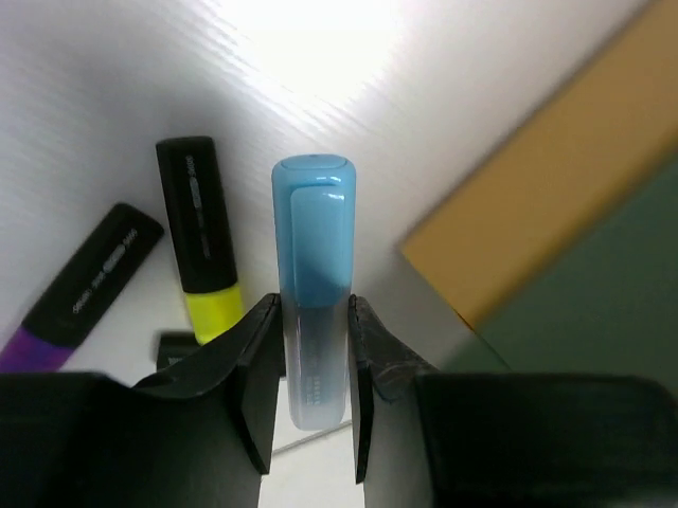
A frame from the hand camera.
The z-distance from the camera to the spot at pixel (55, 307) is 0.19 m.
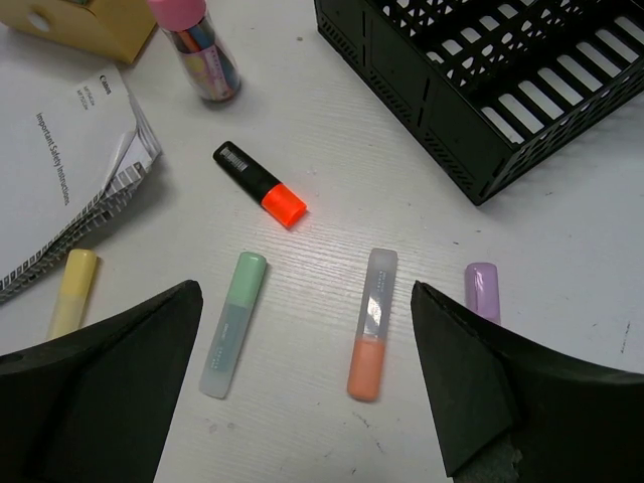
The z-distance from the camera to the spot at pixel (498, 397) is 0.08 m.
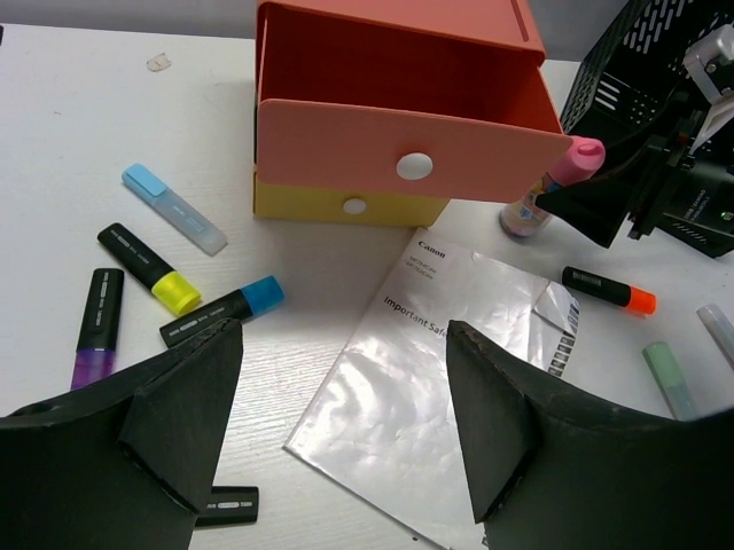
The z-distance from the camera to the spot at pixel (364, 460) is 0.36 m.
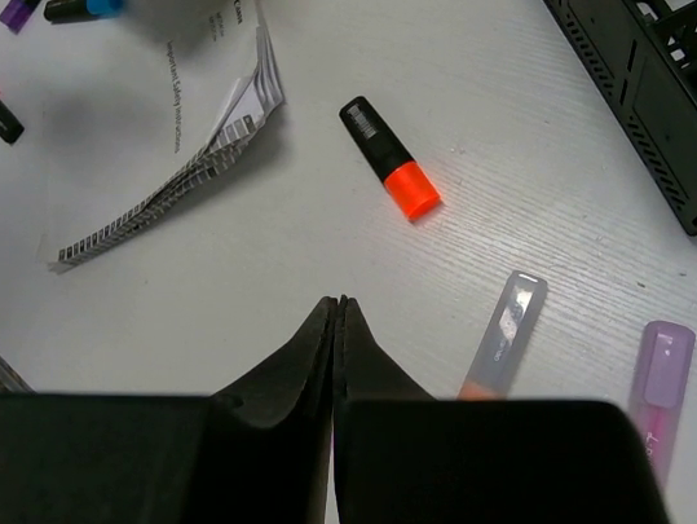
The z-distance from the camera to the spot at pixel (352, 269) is 0.36 m.
